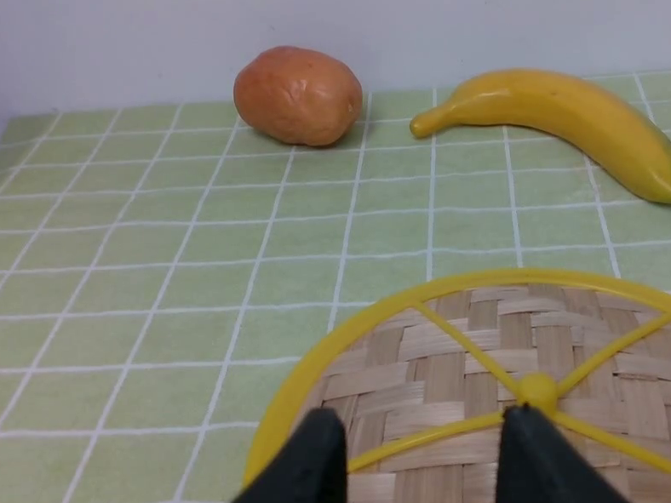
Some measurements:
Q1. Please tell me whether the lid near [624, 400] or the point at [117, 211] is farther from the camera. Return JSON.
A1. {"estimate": "point at [117, 211]"}

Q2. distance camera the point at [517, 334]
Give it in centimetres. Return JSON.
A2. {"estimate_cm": 31.2}

